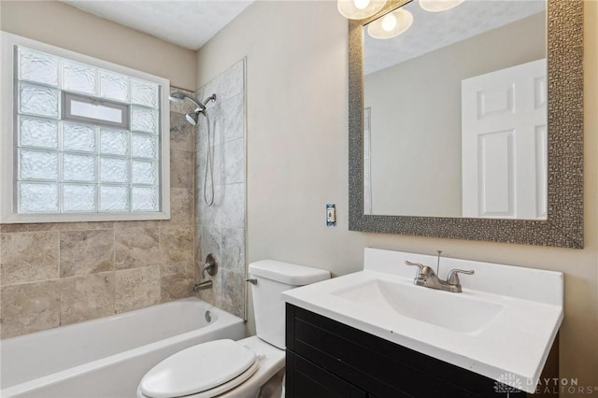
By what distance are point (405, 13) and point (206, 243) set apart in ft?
6.73

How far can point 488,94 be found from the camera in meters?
1.03

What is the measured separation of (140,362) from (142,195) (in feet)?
4.13

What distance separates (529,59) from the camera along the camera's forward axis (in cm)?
95

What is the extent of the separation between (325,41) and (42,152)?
1916 millimetres

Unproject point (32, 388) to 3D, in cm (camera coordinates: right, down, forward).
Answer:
(-115, 81, 130)

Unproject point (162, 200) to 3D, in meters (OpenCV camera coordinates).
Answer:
(-1.11, 0.01, 2.46)

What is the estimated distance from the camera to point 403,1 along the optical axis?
1245 mm

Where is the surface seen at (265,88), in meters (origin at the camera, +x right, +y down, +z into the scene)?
(-0.21, -0.71, 1.93)

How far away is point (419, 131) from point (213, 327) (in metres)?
1.64

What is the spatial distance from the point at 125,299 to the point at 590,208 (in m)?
2.63

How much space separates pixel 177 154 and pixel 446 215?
7.16 ft

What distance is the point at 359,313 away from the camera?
0.84m

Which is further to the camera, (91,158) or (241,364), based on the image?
(91,158)

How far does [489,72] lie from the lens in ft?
3.38

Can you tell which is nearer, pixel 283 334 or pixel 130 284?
pixel 283 334

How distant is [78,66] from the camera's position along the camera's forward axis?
2.11 meters

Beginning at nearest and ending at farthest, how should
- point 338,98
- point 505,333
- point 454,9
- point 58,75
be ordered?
point 505,333 < point 454,9 < point 338,98 < point 58,75

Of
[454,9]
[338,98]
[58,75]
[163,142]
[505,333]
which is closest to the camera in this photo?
[505,333]

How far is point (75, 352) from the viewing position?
1.95m

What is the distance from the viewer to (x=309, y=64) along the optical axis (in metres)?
1.64

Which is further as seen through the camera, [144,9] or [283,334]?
[144,9]

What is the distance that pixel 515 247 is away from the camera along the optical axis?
0.97 metres
